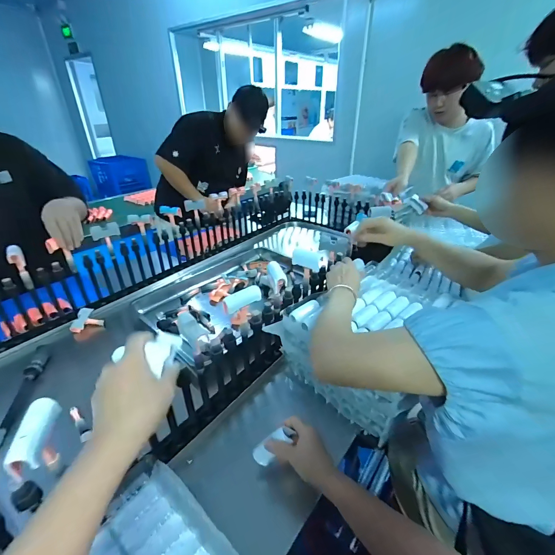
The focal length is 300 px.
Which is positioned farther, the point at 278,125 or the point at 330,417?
the point at 278,125

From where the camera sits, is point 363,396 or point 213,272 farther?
point 213,272

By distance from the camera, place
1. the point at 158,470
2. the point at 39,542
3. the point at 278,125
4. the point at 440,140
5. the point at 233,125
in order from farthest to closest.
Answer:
the point at 278,125 → the point at 233,125 → the point at 440,140 → the point at 158,470 → the point at 39,542

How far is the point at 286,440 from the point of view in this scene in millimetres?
489

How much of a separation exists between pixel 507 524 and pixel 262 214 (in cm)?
131.2

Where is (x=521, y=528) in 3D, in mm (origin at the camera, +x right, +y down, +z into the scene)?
(349, 359, 424)

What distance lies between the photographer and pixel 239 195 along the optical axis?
1.280m

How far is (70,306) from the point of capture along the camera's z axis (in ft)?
2.931

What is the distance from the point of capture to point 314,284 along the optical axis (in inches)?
30.93

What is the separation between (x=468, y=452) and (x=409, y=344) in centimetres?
18.4

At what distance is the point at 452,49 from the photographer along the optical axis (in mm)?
1076

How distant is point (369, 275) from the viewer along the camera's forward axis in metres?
0.810

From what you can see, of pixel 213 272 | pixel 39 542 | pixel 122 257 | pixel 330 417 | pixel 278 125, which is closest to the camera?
pixel 39 542

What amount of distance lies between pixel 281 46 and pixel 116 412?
265.4cm

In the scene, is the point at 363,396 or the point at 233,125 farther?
the point at 233,125

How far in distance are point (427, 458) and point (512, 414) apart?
0.807ft

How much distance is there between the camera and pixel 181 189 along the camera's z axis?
1438mm

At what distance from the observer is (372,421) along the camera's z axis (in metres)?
0.545

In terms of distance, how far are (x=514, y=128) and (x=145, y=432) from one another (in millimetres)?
567

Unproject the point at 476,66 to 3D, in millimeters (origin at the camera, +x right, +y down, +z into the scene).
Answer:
(709, -753, 1059)

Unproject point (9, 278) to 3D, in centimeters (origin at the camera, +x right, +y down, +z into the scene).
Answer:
(-68.2, 0.3, 75.6)

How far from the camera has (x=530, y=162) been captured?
1.211ft

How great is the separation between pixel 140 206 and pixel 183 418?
1.996m
